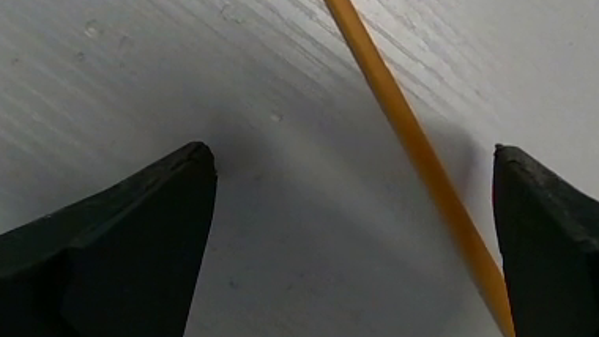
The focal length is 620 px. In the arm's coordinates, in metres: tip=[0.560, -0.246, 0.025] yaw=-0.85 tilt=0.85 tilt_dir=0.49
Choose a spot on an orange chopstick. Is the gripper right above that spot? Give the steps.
Orange chopstick: pixel (470, 244)
Spot straight below the gripper: (342, 153)
Error right in the image ≈ 0.035 m
Error up in the image ≈ -0.027 m
Image right, in the arm's axes = (cos(yaw), sin(yaw)) = (cos(-0.85), sin(-0.85)) = (0.660, -0.751)
Image up, in the arm's axes = (-sin(yaw), cos(yaw)) = (0.751, 0.660)
Move = error right · image right + error up · image up = 0.035 · (0.660, -0.751) + (-0.027) · (0.751, 0.660) = (0.003, -0.044) m
Goal = tip + move = (0.560, -0.246) + (0.003, -0.044) = (0.563, -0.290) m
Length of the move = √(0.003² + (-0.044)²) = 0.044 m
Lined up (within 0.02 m)? 0.044 ≥ 0.02, so no
